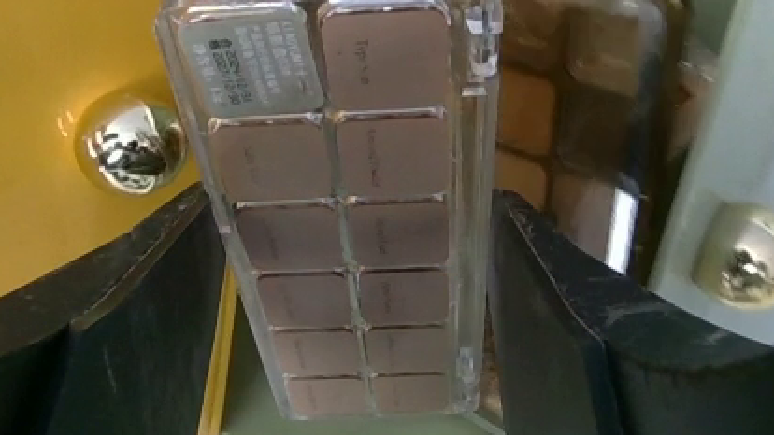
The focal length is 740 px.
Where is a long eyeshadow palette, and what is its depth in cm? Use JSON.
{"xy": [333, 79], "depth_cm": 11.1}
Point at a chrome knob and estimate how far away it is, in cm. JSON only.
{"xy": [129, 140], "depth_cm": 14.9}
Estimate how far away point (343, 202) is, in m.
0.127
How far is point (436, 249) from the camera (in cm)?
13.4
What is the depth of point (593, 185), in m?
0.161
